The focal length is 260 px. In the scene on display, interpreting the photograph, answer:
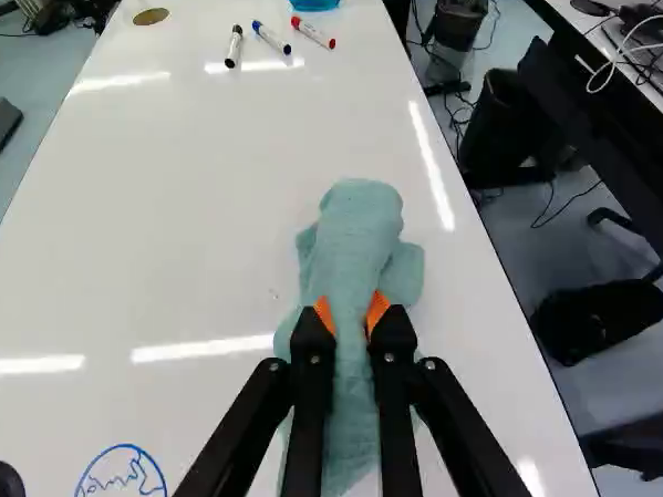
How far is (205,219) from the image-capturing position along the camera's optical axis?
0.332 meters

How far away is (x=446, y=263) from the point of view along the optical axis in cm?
28.6

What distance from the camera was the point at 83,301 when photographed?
29.2cm

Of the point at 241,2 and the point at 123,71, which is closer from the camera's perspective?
the point at 123,71

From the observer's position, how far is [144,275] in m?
0.302

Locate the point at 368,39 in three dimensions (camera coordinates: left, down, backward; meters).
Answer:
(-0.071, -0.399, -0.505)

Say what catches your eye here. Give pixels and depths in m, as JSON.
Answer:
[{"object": "blue scribble", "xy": [121, 479], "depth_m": 0.216}, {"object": "towel", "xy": [360, 226], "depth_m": 0.188}]

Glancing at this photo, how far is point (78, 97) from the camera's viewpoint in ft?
1.523

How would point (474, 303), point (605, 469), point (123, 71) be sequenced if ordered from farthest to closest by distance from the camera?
1. point (605, 469)
2. point (123, 71)
3. point (474, 303)

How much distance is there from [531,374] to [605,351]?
3.727 ft

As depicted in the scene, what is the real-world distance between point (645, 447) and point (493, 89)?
1294mm

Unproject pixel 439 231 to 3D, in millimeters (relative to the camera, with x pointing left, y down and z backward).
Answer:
(-129, -19, -304)

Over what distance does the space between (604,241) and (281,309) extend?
5.133ft

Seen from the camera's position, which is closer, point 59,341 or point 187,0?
point 59,341

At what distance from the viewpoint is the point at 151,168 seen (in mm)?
376

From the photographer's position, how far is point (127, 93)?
0.460 meters

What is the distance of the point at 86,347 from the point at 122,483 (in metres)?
0.129

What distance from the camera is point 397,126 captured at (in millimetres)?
390
